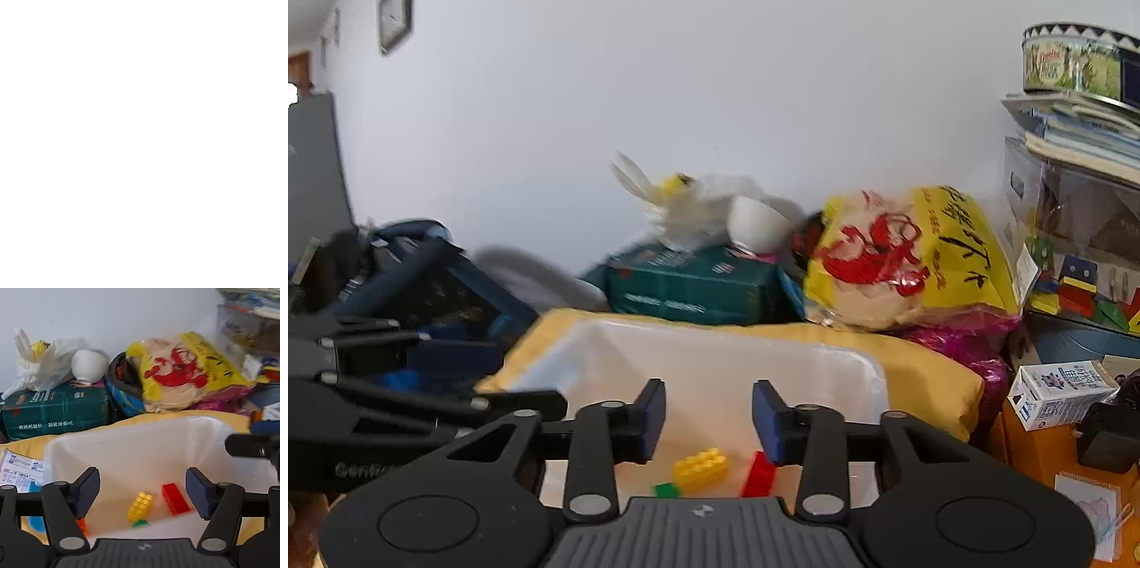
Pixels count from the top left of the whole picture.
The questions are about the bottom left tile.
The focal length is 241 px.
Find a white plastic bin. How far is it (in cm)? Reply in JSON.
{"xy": [130, 444], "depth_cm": 35.8}
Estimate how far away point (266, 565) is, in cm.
4.6
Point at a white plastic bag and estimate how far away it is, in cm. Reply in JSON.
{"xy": [43, 362], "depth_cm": 50.7}
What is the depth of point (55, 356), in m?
0.538
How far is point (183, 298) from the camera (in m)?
0.630
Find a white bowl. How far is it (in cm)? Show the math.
Location: (89, 366)
Edge pixels: (71, 363), (107, 371)
Size in pixels = √((107 − 71)² + (371 − 363)²) = 37 px
True size ≈ 9.4 cm
Depth = focal length × true size / size in pixels = 241 × 9.4 / 37 = 61.2 cm
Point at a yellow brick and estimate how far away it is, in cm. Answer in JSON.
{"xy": [140, 507], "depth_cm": 36.4}
